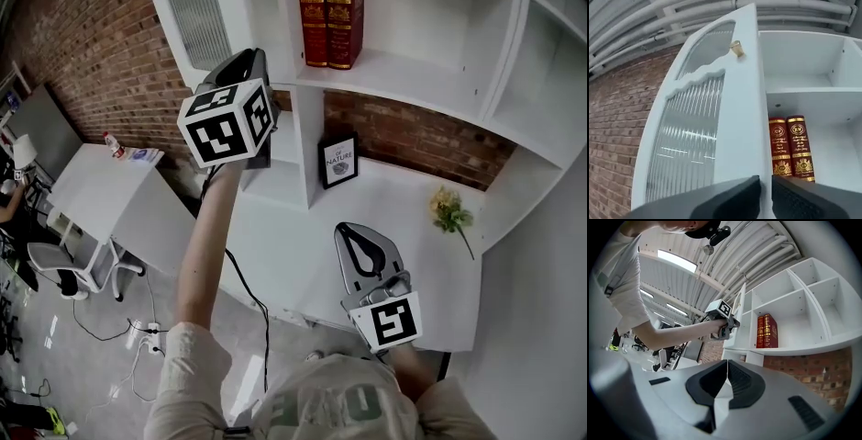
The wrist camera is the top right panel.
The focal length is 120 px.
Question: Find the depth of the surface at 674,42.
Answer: It's roughly 126.3 centimetres from the lens.

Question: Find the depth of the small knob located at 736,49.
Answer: It's roughly 19.1 centimetres from the lens.

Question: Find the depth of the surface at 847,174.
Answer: It's roughly 28.5 centimetres from the lens.

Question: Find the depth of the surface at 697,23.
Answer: It's roughly 106.8 centimetres from the lens.

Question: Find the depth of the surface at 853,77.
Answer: It's roughly 32.3 centimetres from the lens.

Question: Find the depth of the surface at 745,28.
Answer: It's roughly 23.1 centimetres from the lens.

